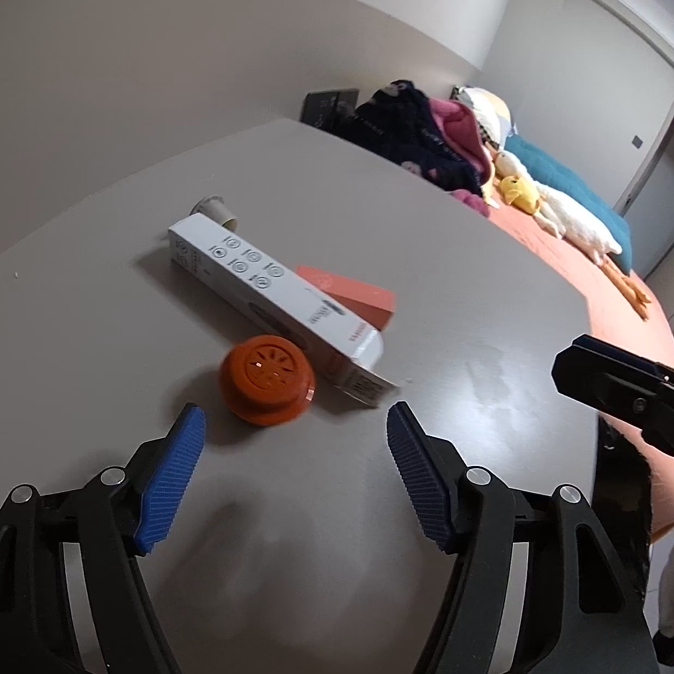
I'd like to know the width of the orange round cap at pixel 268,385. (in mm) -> 42 mm.
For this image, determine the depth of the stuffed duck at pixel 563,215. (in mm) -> 1095 mm.
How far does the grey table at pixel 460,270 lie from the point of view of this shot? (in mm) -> 275 mm.
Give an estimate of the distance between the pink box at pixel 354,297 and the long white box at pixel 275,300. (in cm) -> 5.2 cm.
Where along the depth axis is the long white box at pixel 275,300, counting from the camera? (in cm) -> 17.6 cm.
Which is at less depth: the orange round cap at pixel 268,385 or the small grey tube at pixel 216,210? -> The orange round cap.
